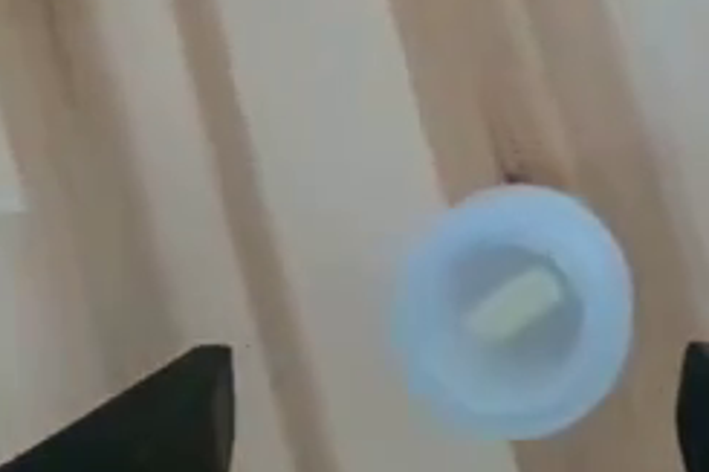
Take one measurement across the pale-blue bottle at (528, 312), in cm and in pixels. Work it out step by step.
True span ≈ 3.0 cm
Endpoints: (395, 312), (632, 312)
Span in pixels = 632 - 395 = 237 px
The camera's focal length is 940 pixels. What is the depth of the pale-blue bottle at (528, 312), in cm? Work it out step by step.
Distance from the camera = focal length · true span / span in pixels = 940 · 3.0 / 237 = 11.9 cm
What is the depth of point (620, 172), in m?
0.174
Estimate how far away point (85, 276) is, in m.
0.201
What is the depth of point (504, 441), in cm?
18.2
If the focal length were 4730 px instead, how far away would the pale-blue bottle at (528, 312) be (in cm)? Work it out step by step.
Distance from the camera = focal length · true span / span in pixels = 4730 · 3.0 / 237 = 59.9 cm
